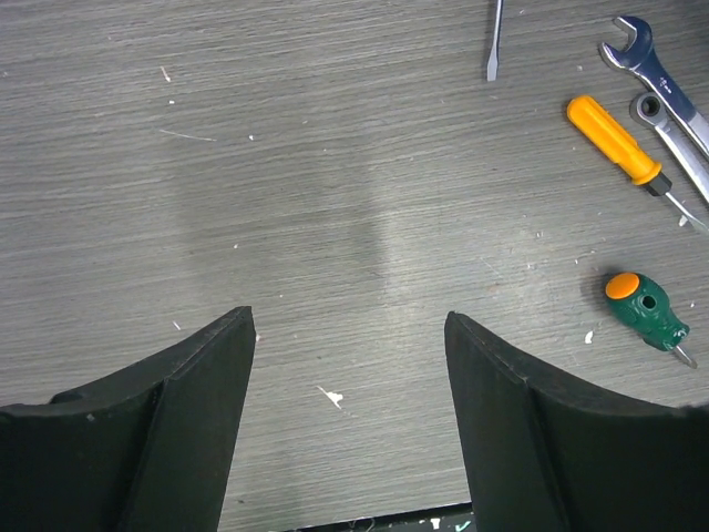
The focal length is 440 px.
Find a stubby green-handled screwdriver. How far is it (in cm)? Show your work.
Position in the image: (638, 302)
Edges: (641, 337), (669, 303)
Span in pixels = sqrt((669 - 641)^2 + (337 - 303)^2) = 44 px
True span ≈ 2.9 cm
Depth = focal length * true span / span in pixels = 440 * 2.9 / 44 = 29.0 cm
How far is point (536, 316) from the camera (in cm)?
31.1
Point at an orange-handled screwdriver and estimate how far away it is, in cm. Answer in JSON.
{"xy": [589, 116], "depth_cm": 28.0}
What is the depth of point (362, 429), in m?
0.317
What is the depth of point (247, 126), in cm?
28.6
